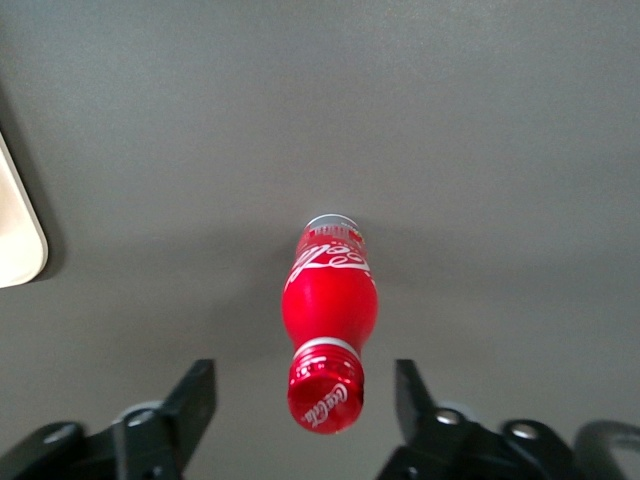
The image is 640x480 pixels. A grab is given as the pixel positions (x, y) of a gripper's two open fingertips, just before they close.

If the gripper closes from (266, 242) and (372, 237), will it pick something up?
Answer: No

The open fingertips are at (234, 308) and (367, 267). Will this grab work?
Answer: No

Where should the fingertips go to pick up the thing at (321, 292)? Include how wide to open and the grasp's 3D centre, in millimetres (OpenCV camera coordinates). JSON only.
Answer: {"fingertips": [[243, 354], [411, 338]], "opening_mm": 66, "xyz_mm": [1, 41, 150]}

